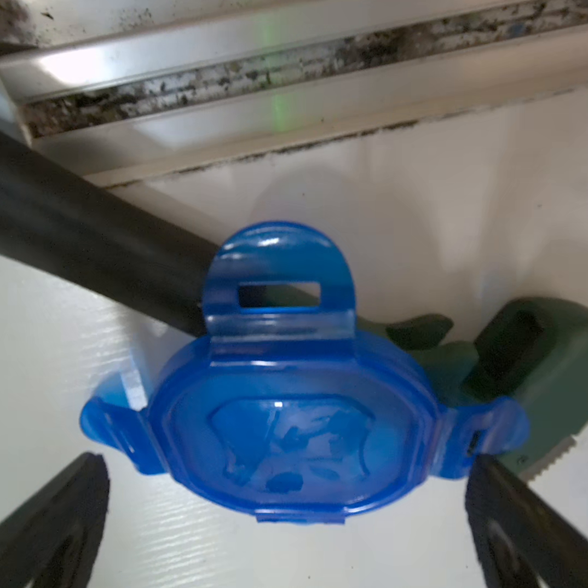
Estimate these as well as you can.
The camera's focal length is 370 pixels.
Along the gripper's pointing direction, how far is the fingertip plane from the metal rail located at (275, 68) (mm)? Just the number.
48
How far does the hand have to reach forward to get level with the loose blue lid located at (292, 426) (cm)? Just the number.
0.7
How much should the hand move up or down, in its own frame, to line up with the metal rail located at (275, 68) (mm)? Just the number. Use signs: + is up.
88
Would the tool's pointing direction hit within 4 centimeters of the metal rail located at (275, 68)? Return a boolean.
False
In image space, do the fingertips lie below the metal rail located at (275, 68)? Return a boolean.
True
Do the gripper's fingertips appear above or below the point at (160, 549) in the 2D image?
Above
